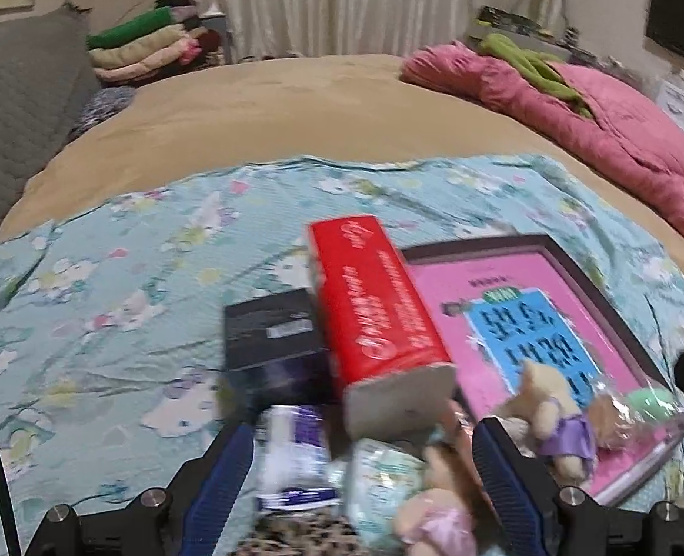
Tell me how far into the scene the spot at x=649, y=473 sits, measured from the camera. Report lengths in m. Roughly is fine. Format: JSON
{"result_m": 0.19}
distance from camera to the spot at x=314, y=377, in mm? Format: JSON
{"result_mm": 253}
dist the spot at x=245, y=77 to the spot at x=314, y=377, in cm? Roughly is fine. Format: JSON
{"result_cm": 128}
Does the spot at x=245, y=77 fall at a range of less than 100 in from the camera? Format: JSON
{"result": true}
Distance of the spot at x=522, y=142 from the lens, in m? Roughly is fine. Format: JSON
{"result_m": 0.73}
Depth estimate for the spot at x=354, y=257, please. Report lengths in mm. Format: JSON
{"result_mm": 282}
